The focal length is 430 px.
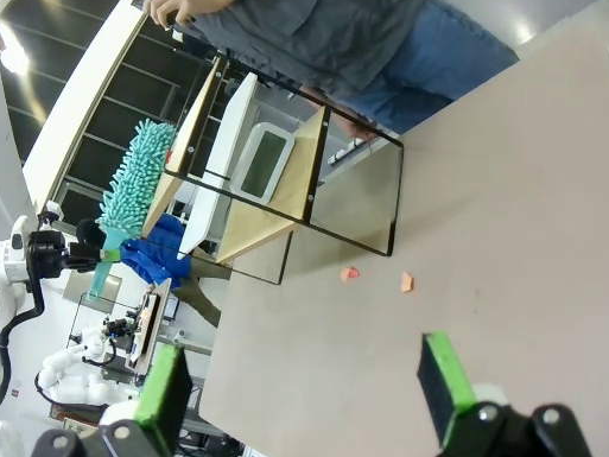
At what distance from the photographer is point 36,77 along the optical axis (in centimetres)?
439.5

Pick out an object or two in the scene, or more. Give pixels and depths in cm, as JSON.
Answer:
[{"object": "shelf", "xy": [302, 173], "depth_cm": 64.3}]

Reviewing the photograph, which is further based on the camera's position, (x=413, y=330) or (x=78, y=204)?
(x=78, y=204)

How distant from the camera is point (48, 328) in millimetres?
4576

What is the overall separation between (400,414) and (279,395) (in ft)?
1.158

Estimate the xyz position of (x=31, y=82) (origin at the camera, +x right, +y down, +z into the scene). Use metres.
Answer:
(-3.403, -1.850, 4.360)

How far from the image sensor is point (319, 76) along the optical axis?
82.5 centimetres

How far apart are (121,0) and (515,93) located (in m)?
5.995

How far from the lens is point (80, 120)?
455.8cm

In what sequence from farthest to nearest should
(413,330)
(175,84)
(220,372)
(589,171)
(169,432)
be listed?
(175,84)
(220,372)
(413,330)
(589,171)
(169,432)

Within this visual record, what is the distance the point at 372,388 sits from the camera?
0.574 metres

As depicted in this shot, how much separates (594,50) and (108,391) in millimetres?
2560

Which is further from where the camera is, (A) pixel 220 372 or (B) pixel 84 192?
(B) pixel 84 192

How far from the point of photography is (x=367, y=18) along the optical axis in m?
0.699

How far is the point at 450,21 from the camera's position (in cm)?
70.6

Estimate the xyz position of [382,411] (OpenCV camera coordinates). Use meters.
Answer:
(0.108, 0.246, 0.534)

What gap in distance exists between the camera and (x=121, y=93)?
15.816 ft

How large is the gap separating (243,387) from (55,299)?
15.681ft
